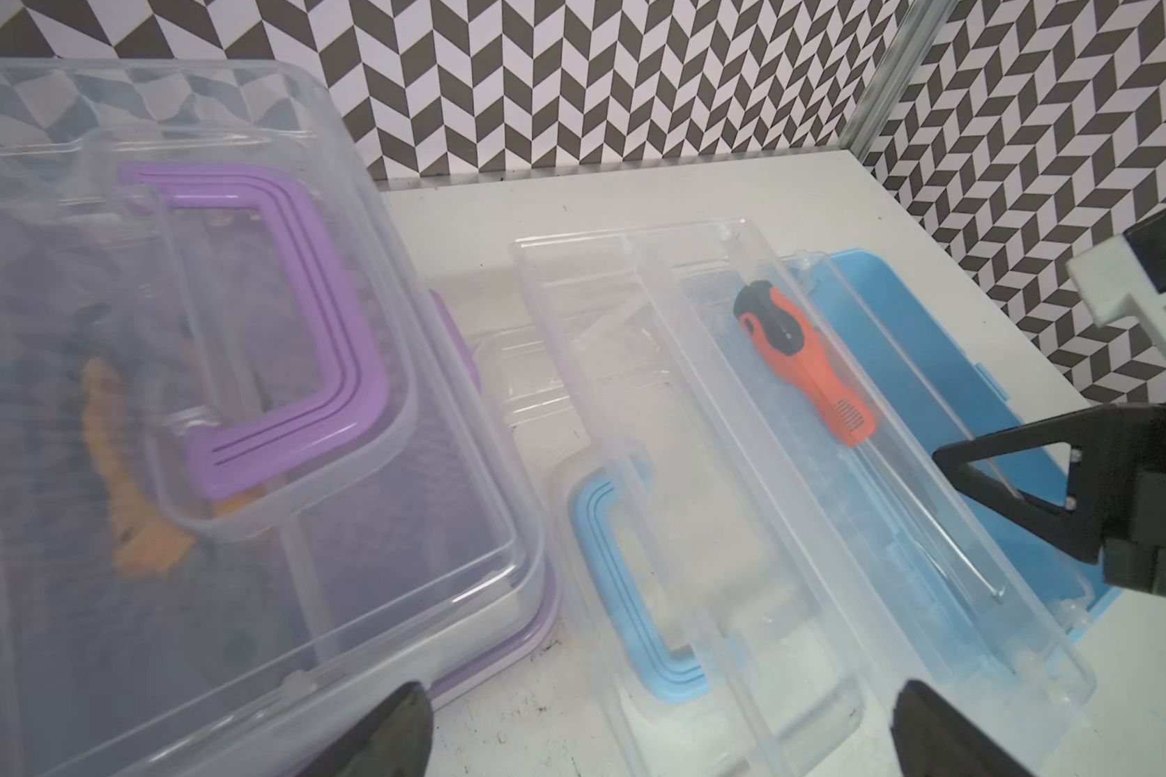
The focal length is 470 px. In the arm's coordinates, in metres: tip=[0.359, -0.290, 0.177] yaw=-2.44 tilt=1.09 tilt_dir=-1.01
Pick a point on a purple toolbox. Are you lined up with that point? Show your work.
Purple toolbox: pixel (224, 417)
Going straight down, the gripper lands at: (538, 725)
Offset right in the picture ≈ -0.109 m
Offset up in the picture ≈ 0.062 m
Picture right, in the arm's axes = (cos(yaw), sin(yaw)) = (cos(-2.44), sin(-2.44)) = (-0.764, -0.645)
Picture up, in the arm's axes = (-sin(yaw), cos(yaw)) = (0.645, -0.764)
Move = offset right × picture right + offset up × picture up = -0.109 × (-0.764, -0.645) + 0.062 × (0.645, -0.764) = (0.123, 0.023) m
Goal = tip + move = (0.359, -0.290) + (0.123, 0.023) = (0.482, -0.267) m
Distance to move = √(0.123² + 0.023²) = 0.125 m
Lined up (within 0.02 m)? 0.125 ≥ 0.02, so no
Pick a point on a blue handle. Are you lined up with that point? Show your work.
Blue handle: pixel (622, 583)
Going straight down, the gripper lands at: (538, 725)
Offset right in the picture ≈ 0.038 m
Offset up in the picture ≈ 0.061 m
Picture right, in the arm's axes = (cos(yaw), sin(yaw)) = (cos(-2.44), sin(-2.44)) = (-0.764, -0.645)
Picture up, in the arm's axes = (-sin(yaw), cos(yaw)) = (0.645, -0.764)
Move = offset right × picture right + offset up × picture up = 0.038 × (-0.764, -0.645) + 0.061 × (0.645, -0.764) = (0.010, -0.071) m
Goal = tip + move = (0.359, -0.290) + (0.010, -0.071) = (0.369, -0.361) m
Distance to move = √(0.010² + (-0.071)²) = 0.072 m
Lined up (within 0.02 m)? 0.072 ≥ 0.02, so no
